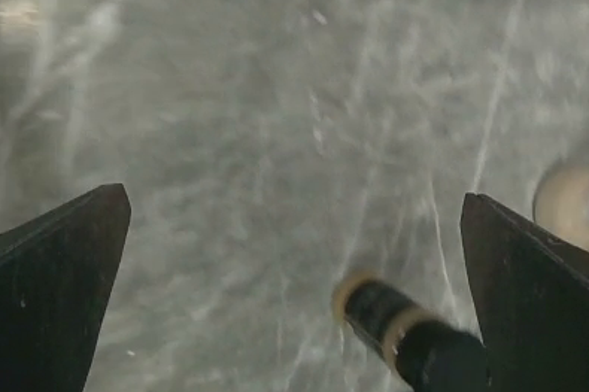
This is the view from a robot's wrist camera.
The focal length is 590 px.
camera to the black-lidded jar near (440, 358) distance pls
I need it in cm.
Roughly 27.2 cm from the viewpoint.

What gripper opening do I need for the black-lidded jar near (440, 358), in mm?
About 34 mm, judging by the image.

